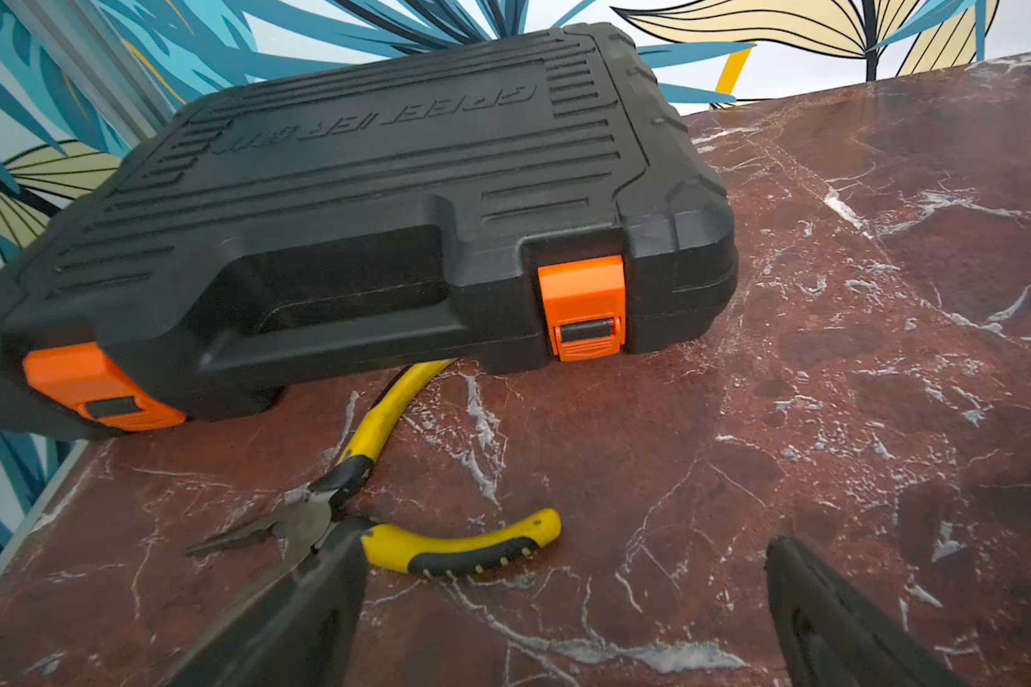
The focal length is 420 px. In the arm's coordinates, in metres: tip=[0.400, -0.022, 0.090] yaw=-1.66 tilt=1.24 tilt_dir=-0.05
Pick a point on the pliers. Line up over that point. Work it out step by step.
Pliers: pixel (309, 522)
Where the gripper would land: (583, 629)
Error right in the picture ~ -0.115 m
Error up in the picture ~ 0.035 m
Picture right, in the arm's axes = (cos(yaw), sin(yaw)) = (cos(-1.66), sin(-1.66)) = (-0.089, -0.996)
Picture up, in the arm's axes = (-sin(yaw), cos(yaw)) = (0.996, -0.089)
Move = error right * picture right + error up * picture up = -0.115 * (-0.089, -0.996) + 0.035 * (0.996, -0.089) = (0.045, 0.111) m
Goal = tip + move = (0.400, -0.022) + (0.045, 0.111) = (0.445, 0.089) m
Length of the move = sqrt(0.045**2 + 0.111**2) = 0.120 m
Lined up to begin with (within 0.02 m)? 0.120 >= 0.02, so no
